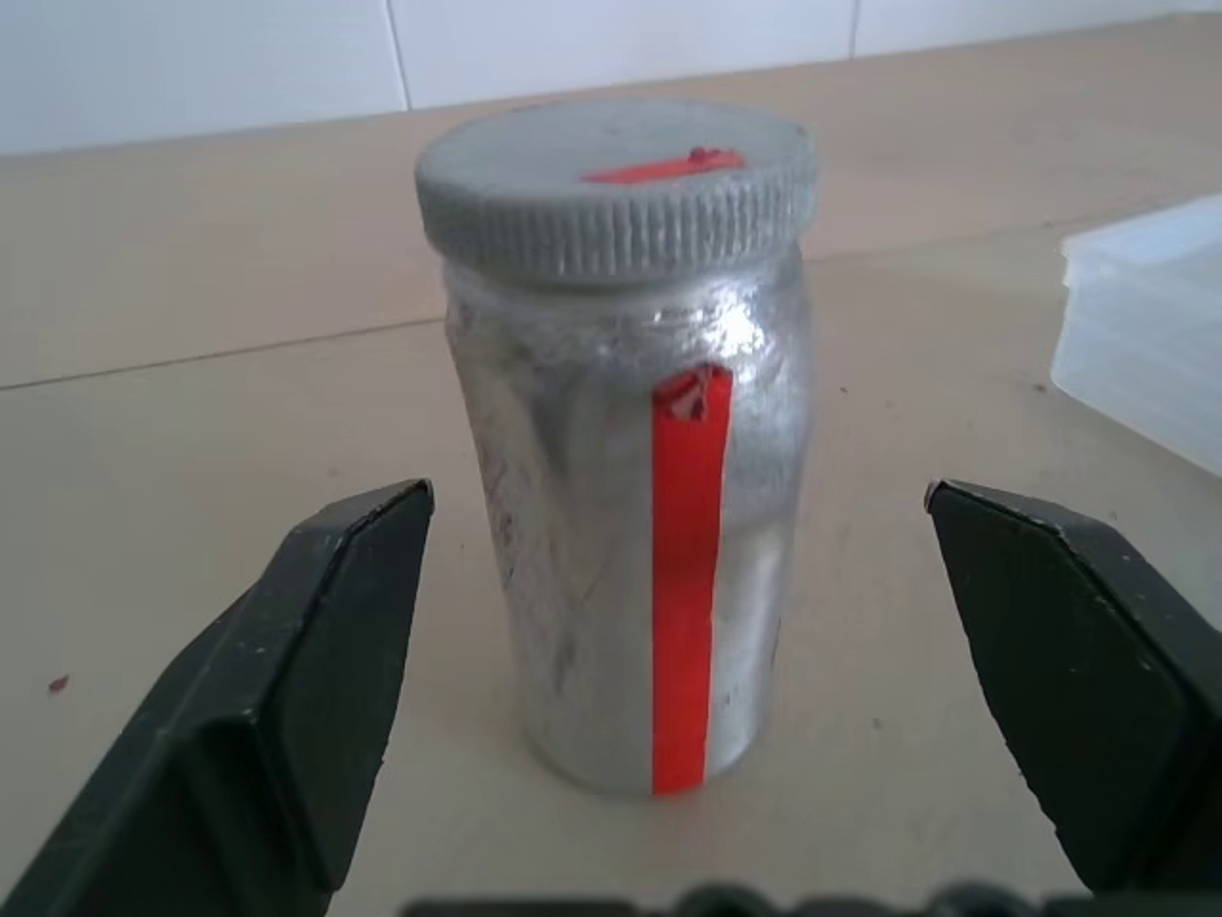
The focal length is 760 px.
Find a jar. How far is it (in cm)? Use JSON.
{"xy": [631, 480], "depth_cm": 10.0}
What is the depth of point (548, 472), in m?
0.103
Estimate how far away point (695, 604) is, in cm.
11.6
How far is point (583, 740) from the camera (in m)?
0.138
